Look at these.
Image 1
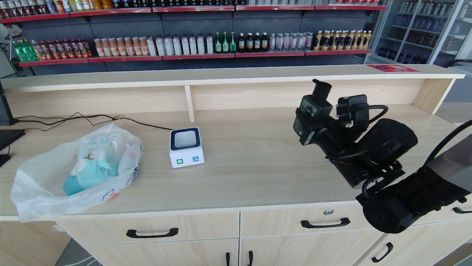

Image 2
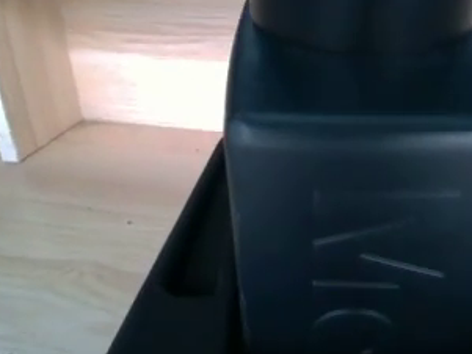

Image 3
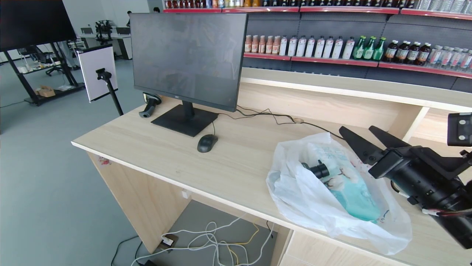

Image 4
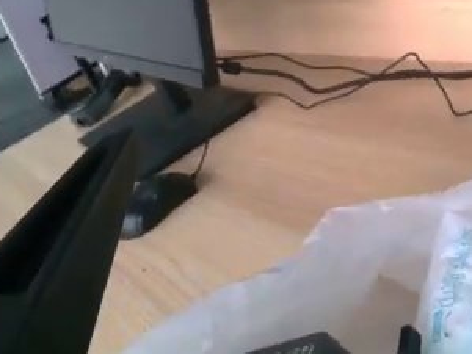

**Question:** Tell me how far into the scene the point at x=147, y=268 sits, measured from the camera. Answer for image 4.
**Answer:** About 18.0 inches from the camera.

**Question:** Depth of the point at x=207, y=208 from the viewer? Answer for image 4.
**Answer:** Looks like 19.6 inches.

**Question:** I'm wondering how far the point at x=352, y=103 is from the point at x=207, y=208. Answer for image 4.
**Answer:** Looks like 7.7 inches.

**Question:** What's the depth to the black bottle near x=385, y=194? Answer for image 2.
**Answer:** It's about 2.3 inches away.

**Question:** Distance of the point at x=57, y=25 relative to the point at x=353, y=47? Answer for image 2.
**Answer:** Just about 20.8 inches.

